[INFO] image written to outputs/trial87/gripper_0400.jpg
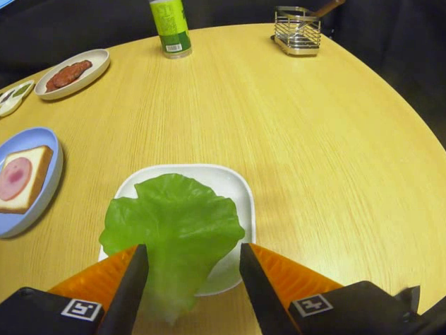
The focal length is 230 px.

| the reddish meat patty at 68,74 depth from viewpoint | 41.6 cm |
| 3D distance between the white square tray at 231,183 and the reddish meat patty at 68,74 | 48.9 cm |
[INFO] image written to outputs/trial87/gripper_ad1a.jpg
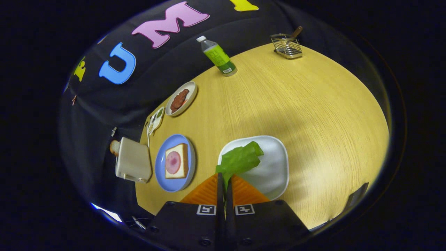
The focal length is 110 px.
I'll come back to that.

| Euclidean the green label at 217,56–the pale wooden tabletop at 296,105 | 30.6 cm |
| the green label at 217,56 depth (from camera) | 31.2 cm |
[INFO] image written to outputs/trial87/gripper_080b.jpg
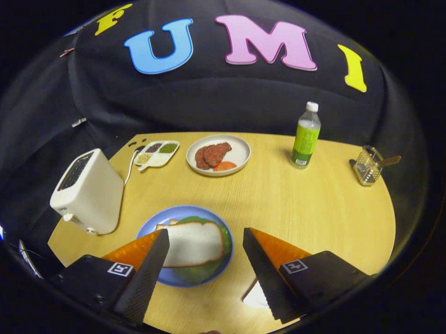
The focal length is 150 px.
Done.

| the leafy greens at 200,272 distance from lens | 21.0 cm |
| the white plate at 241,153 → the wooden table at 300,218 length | 30.3 cm |
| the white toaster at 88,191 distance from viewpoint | 23.2 cm |
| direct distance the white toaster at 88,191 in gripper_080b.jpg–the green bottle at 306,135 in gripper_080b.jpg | 54.6 cm |
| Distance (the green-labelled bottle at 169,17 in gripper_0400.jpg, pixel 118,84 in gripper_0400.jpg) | 18.4 cm |
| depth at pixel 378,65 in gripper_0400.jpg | 63.6 cm |
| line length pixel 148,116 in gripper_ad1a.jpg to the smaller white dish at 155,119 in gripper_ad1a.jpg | 30.9 cm |
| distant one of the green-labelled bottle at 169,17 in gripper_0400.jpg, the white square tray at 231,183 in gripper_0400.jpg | the green-labelled bottle |
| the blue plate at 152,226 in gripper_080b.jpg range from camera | 28.8 cm |
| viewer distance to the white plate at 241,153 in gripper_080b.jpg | 50.8 cm |
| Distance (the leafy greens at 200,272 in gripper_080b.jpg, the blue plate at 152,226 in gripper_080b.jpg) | 15.8 cm |
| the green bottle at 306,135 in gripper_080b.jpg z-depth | 35.2 cm |
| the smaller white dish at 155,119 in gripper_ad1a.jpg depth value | 56.7 cm |
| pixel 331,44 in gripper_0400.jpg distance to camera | 45.2 cm |
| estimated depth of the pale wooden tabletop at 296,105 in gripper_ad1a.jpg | 21.9 cm |
